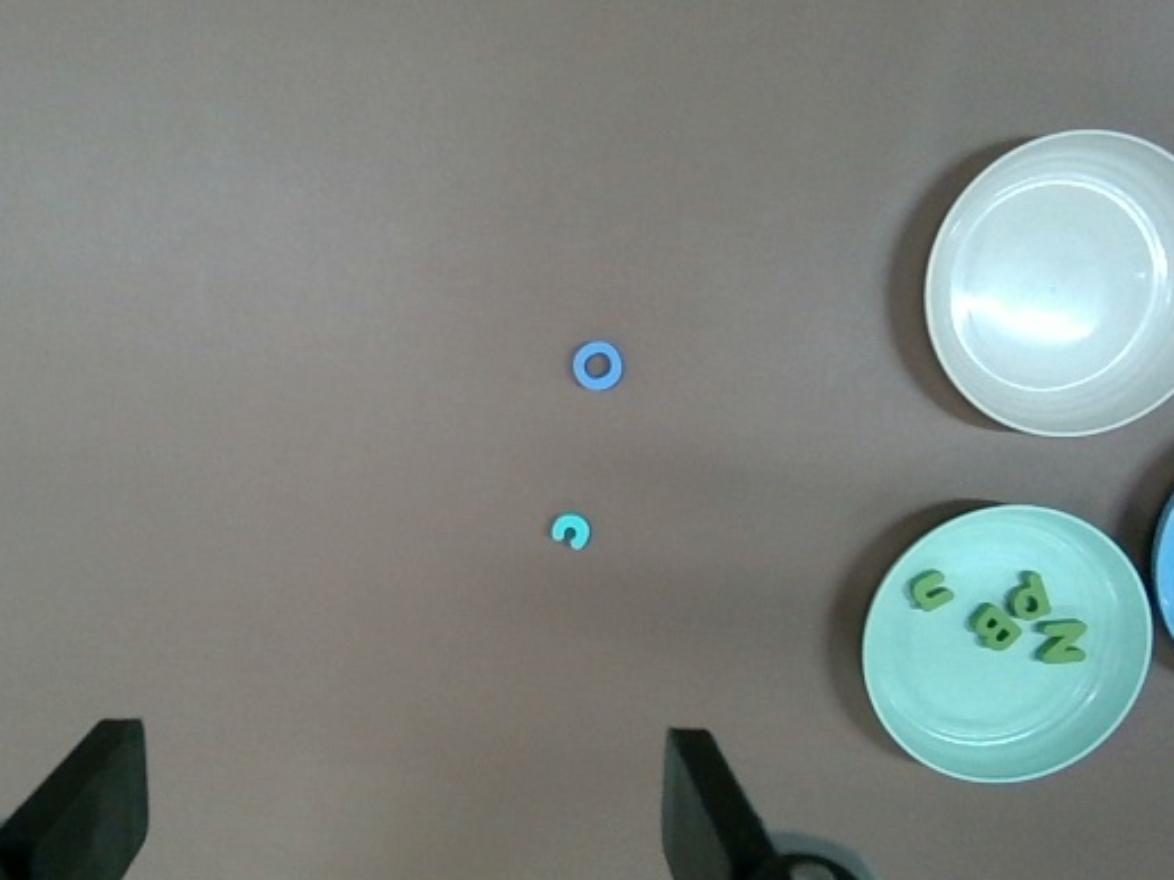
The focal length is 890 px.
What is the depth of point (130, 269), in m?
0.594
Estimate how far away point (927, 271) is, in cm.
59.3
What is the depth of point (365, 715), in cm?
63.1
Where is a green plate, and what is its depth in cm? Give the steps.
Location: (988, 699)
Endpoints: (1007, 505), (1007, 781)
Size in pixels = 781 - 505 = 276 px
Real size ≈ 19.8 cm
Distance from the camera = focal length × real size / size in pixels = 890 × 19.8 / 276 = 63.8 cm
